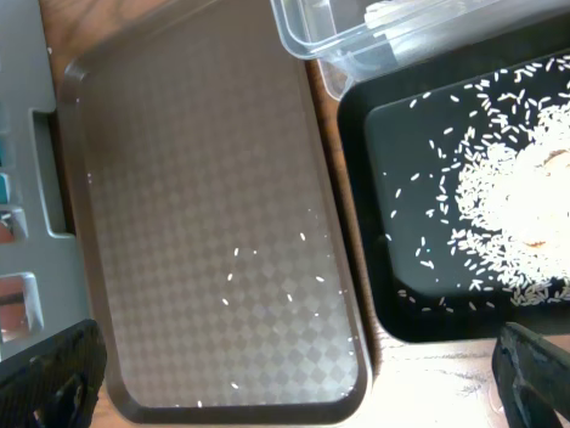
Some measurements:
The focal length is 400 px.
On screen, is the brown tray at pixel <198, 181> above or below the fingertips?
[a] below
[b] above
b
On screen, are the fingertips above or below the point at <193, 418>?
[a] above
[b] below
a
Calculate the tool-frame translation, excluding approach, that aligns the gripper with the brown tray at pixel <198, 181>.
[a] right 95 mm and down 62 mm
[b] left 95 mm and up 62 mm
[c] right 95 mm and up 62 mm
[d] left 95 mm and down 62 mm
d
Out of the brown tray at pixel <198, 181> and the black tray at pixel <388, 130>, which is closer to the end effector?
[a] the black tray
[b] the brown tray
a
